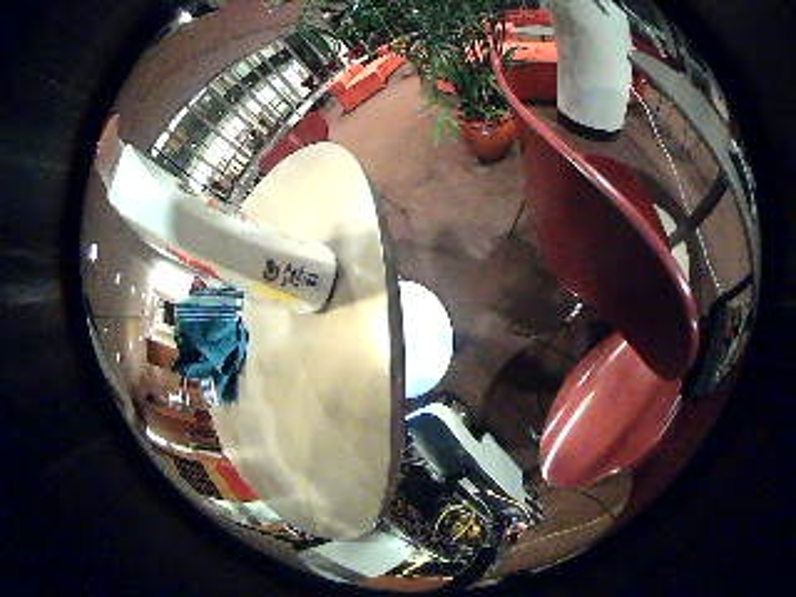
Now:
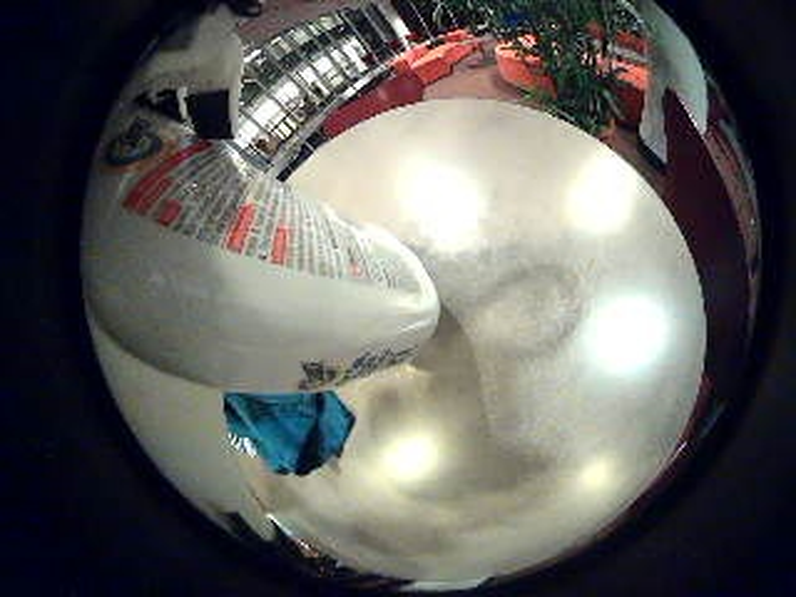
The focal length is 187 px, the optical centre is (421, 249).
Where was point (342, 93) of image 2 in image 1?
[287, 120]
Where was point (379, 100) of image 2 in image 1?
[292, 140]
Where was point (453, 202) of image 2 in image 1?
[283, 215]
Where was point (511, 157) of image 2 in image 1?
[308, 182]
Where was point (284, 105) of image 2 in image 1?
[234, 141]
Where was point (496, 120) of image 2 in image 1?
[316, 157]
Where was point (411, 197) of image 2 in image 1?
[273, 217]
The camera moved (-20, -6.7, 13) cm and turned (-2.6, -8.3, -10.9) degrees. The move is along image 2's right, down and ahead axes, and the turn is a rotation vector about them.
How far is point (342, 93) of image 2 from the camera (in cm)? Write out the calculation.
Match in image 1: (287, 120)
Lens distortion: too large to triangulate
Depth: about 303.9 cm
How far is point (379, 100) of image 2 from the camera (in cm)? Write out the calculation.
Match in image 1: (292, 140)
Lens distortion: too large to triangulate
Depth: about 50.7 cm
